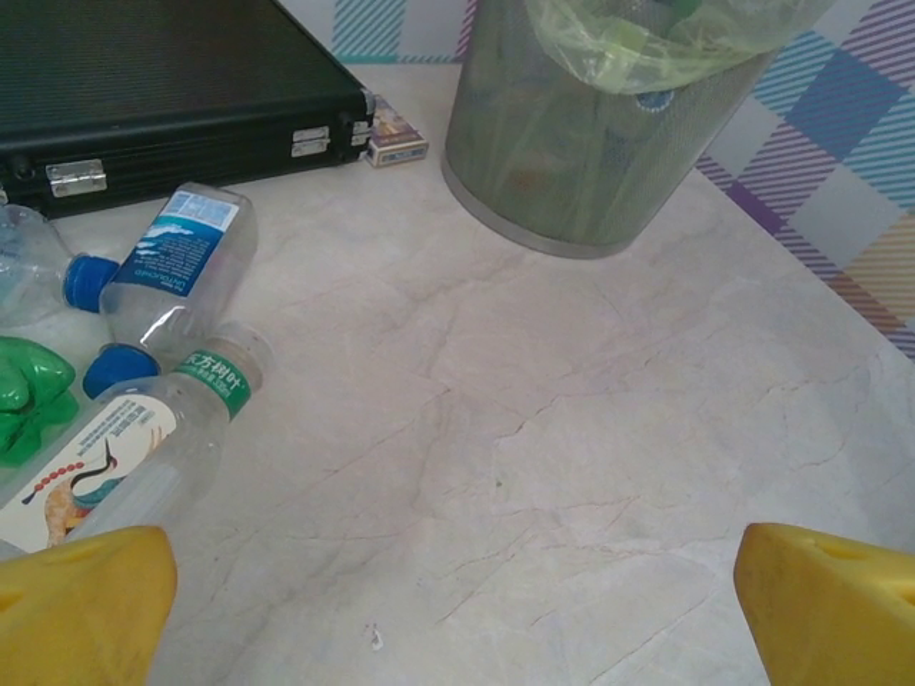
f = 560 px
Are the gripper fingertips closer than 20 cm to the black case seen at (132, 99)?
no
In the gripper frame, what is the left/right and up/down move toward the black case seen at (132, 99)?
left: 21.6 cm, then up: 5.7 cm
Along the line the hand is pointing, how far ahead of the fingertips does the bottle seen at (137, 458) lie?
about 12.6 cm
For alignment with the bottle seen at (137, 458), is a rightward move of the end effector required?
no
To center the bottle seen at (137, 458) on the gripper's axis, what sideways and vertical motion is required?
left: 13.4 cm, then down: 7.6 cm
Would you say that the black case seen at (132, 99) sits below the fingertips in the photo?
no
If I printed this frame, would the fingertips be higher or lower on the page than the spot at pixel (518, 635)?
higher
